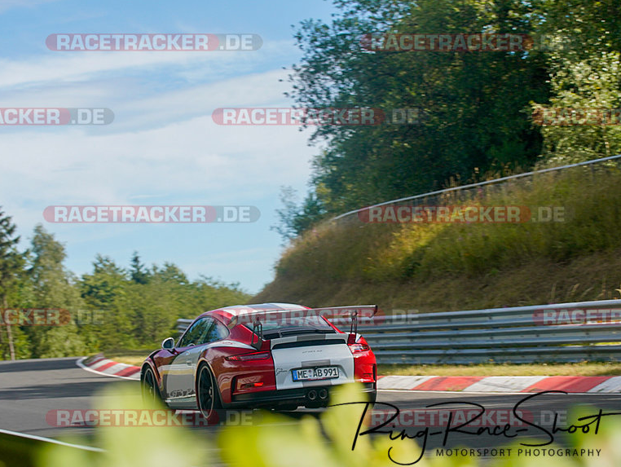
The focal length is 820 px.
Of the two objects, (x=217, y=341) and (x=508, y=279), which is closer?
(x=217, y=341)

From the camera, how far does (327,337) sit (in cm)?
892

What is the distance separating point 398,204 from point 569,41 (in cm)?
726

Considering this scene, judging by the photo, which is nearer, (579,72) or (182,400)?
(182,400)

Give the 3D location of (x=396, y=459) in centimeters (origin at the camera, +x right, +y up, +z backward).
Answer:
(13, -35, -127)

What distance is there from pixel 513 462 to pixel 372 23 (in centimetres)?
3359

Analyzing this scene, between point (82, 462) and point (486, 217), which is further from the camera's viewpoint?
point (486, 217)

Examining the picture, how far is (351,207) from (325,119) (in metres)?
3.70

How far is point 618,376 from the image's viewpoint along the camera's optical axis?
1046cm

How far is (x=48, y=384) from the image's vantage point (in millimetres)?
16382

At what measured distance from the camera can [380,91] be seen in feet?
96.2

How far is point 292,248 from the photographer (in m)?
27.3

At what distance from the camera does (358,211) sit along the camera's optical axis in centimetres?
2362

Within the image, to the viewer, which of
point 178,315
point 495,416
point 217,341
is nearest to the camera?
point 495,416

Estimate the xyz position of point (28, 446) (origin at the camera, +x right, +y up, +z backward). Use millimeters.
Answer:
(-946, -713, -2736)

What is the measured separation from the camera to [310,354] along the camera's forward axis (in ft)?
28.5

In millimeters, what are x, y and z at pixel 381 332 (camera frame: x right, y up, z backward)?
(1437, -1987, -16408)

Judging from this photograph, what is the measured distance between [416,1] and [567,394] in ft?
73.9

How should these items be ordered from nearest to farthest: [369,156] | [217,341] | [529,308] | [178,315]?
[217,341]
[529,308]
[369,156]
[178,315]

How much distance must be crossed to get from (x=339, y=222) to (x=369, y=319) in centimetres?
834

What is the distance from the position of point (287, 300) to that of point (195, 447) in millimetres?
23577

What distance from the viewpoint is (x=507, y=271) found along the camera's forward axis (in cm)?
1802

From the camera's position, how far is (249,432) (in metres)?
0.99
